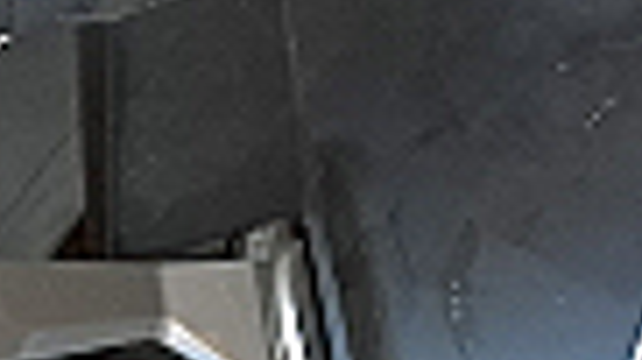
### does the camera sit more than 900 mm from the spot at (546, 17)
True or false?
false

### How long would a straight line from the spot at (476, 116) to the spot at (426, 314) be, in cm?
~13.0 cm

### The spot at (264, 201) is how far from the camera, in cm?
~46.0 cm

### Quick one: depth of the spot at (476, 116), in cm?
~41.4 cm

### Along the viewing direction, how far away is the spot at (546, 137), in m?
~0.399 m

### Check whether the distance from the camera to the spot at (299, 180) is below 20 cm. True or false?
false

